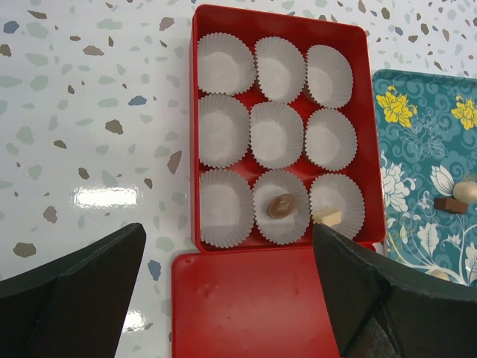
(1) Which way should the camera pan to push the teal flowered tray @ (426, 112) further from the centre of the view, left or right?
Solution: left
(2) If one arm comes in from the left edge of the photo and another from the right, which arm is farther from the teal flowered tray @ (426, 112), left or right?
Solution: left
